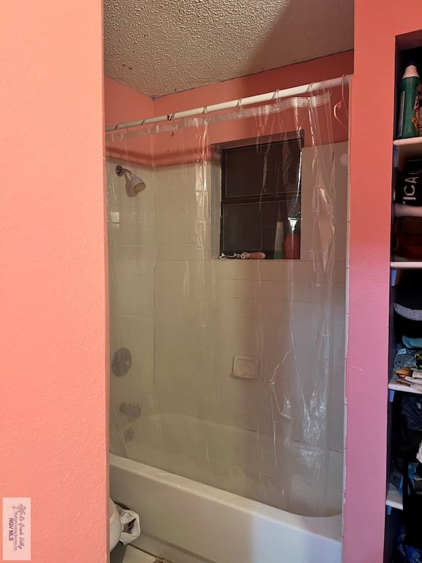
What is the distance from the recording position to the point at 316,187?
174 centimetres

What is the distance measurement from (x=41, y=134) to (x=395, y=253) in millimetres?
1124

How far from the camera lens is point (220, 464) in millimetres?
2074

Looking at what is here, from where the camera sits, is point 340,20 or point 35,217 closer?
point 35,217

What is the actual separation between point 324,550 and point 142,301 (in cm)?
148

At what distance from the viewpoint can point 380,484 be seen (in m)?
1.30

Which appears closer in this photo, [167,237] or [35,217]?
[35,217]

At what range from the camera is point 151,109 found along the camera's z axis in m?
2.60

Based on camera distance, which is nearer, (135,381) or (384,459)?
(384,459)

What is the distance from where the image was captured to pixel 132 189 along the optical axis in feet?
7.54

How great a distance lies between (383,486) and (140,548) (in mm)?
1214

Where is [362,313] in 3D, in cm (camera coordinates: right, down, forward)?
(48, 10, 130)

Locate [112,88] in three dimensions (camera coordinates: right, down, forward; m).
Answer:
(-0.56, -1.10, 2.32)

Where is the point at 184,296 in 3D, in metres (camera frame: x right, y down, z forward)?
(-0.15, 0.08, 2.22)

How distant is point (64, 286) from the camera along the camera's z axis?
561 millimetres

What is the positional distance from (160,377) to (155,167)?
1.20 metres

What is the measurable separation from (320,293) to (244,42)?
47.5 inches

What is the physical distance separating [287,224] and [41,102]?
163cm

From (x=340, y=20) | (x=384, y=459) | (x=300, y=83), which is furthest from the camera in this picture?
(x=300, y=83)

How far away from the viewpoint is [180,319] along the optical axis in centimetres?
224

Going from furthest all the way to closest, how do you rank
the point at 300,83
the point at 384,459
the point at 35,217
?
the point at 300,83
the point at 384,459
the point at 35,217

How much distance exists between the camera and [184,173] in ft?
7.22

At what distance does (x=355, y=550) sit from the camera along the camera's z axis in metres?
1.34
